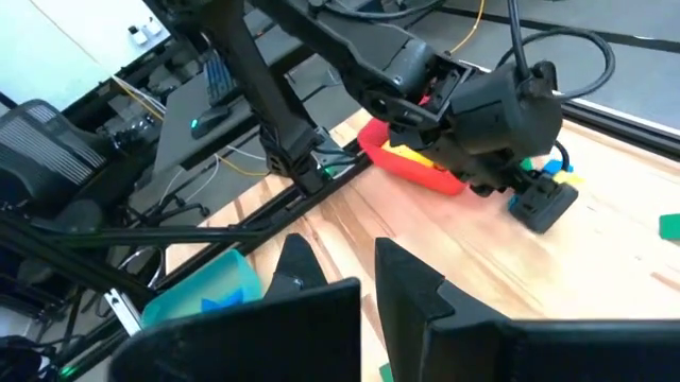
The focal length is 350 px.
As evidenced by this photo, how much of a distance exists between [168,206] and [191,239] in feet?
7.581

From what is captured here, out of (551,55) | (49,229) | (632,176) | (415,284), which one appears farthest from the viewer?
(551,55)

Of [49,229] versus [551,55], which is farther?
[551,55]

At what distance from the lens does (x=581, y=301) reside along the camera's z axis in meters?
0.353

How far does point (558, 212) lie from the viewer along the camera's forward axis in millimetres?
327

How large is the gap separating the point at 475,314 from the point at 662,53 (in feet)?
7.134

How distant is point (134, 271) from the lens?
217.5 cm

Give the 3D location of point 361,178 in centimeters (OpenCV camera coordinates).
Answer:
(2.8, -2.4, 63.4)

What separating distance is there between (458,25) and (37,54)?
9.784 ft

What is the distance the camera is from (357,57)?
301mm

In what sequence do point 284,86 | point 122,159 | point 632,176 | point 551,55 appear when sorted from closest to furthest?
point 632,176 → point 284,86 → point 551,55 → point 122,159

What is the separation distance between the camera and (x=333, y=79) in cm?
286.4

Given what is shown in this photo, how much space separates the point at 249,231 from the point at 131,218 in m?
2.212

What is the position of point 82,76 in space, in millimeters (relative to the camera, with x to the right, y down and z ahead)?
(-1963, -853, 2535)

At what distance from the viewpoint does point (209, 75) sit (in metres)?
1.147

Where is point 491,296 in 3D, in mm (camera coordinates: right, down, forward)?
(167, 121, 397)

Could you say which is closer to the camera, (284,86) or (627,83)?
(284,86)

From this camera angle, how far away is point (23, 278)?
1.604 metres

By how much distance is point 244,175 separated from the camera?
2.471 m

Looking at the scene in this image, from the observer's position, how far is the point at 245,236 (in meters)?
0.615

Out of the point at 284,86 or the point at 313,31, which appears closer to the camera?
the point at 313,31

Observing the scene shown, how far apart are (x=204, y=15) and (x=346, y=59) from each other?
174 millimetres

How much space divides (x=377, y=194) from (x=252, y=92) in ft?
0.850
